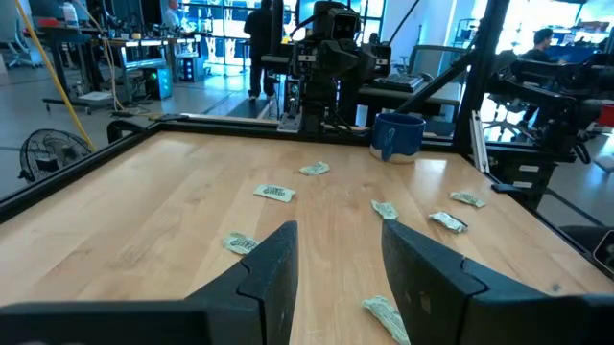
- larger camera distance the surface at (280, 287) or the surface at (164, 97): the surface at (164, 97)
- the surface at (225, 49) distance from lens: 4.4m
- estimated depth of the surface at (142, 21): 3.6m
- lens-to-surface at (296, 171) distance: 0.6m
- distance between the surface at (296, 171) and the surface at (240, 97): 3.6m
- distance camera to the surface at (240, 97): 3.9m
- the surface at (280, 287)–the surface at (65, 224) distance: 0.4m
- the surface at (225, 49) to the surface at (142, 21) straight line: 1.1m
